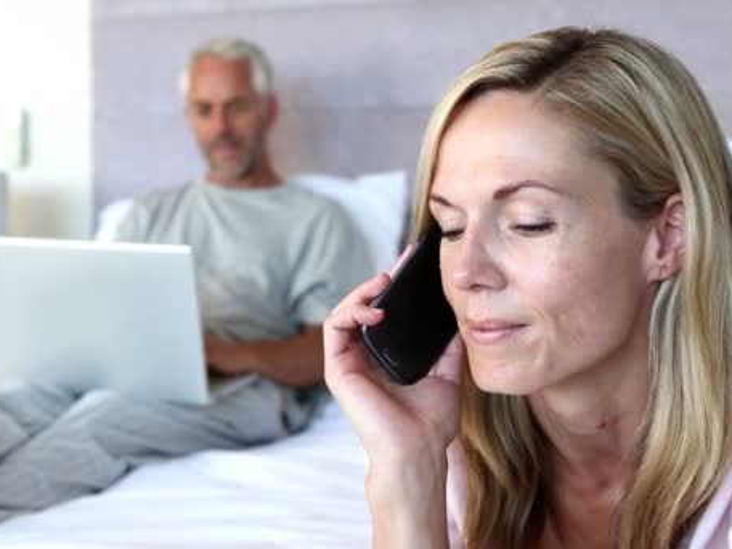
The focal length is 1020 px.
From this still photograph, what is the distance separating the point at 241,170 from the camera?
7.14 ft

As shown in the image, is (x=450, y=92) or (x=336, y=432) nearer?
(x=450, y=92)

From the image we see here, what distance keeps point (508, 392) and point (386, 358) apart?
15 cm

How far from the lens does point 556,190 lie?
2.78 feet

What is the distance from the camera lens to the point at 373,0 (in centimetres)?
229

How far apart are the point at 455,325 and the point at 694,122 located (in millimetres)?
319

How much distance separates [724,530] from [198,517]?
0.62 m

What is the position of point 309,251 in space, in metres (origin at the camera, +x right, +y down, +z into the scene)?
(-0.11, -0.05, 2.05)

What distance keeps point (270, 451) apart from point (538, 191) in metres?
0.87

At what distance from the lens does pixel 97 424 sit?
4.98ft

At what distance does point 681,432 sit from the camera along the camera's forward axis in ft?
2.93

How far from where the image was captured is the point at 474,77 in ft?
2.96

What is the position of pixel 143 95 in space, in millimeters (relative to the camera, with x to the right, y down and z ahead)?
(-551, -443, 2513)

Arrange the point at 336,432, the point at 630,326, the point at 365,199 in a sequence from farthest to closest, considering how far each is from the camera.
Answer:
the point at 365,199 → the point at 336,432 → the point at 630,326

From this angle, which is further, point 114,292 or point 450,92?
point 114,292

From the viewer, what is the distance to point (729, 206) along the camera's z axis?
2.94 ft

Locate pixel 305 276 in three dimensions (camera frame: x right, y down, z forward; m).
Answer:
(-0.12, 0.00, 1.99)

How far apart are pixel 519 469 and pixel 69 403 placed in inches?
34.9

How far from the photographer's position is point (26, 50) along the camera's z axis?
102 inches

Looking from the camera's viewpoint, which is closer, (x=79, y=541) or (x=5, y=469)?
(x=79, y=541)

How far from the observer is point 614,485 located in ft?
3.38

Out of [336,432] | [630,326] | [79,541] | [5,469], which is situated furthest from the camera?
[336,432]

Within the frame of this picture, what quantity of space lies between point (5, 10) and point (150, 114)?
1.61 ft
